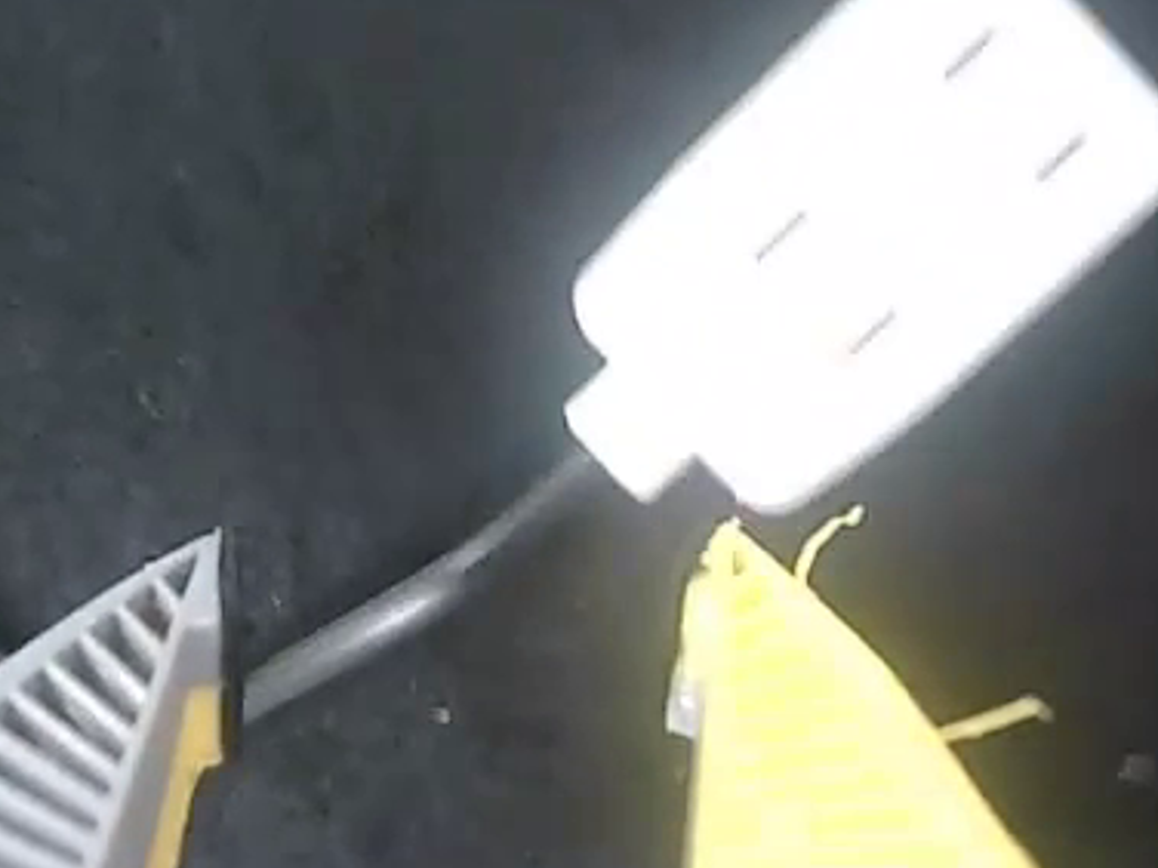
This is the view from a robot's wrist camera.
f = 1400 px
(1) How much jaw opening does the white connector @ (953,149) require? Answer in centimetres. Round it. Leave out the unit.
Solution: 3
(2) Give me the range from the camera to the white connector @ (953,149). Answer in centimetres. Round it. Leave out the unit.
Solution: 12
